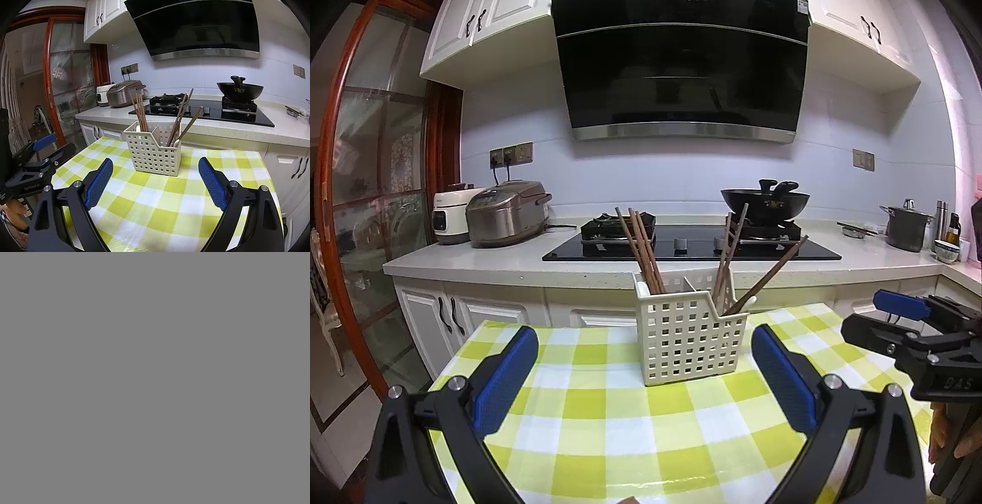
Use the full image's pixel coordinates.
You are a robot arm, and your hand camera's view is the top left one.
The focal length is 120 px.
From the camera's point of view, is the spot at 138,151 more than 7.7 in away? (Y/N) Y
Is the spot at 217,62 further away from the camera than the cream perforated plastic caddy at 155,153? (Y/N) Y
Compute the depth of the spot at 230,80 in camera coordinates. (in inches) Maybe 30.1 in.
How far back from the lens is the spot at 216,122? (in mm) Maybe 449 mm.
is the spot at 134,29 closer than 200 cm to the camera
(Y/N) Y
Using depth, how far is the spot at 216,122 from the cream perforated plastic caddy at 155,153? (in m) It's about 0.297 m.
